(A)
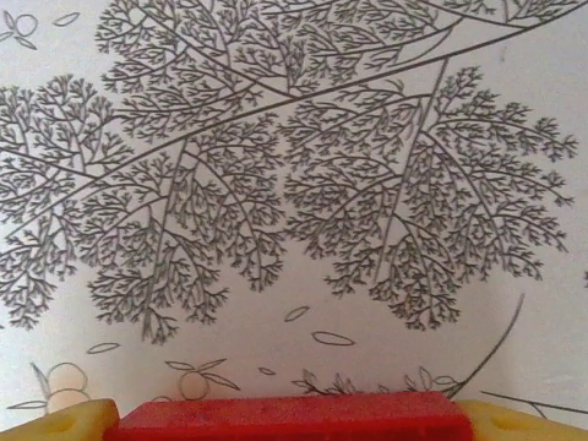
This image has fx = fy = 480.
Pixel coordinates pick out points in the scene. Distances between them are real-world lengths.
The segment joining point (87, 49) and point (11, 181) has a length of four centimetres.
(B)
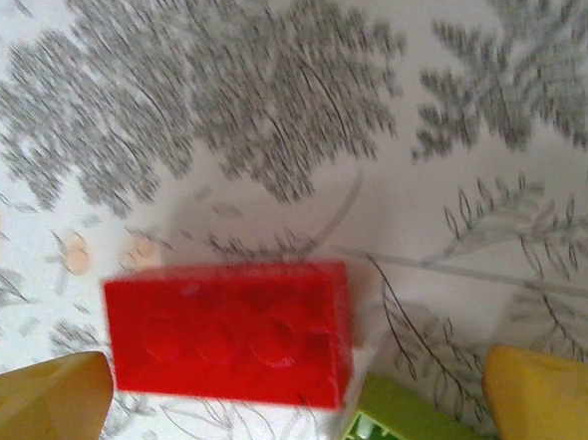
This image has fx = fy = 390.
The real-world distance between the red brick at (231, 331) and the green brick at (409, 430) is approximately five centimetres.
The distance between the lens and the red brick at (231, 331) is nine centimetres.
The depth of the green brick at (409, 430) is nine centimetres.
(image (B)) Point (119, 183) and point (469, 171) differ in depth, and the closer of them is point (469, 171).
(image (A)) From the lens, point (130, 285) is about eleven centimetres away.
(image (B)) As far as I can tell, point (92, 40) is thirteen centimetres from the camera.
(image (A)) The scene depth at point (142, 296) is eleven centimetres.
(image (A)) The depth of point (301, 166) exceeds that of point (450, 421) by three centimetres.
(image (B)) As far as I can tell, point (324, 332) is nine centimetres from the camera.
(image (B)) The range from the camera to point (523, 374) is eight centimetres.
